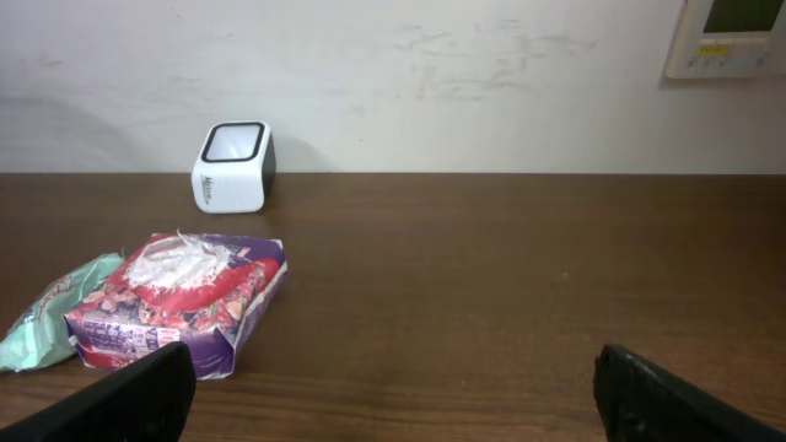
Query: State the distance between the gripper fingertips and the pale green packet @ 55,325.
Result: The gap is 31.0cm.
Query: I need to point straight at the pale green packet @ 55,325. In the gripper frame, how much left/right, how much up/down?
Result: It's 24.2cm to the left and 11.7cm down.
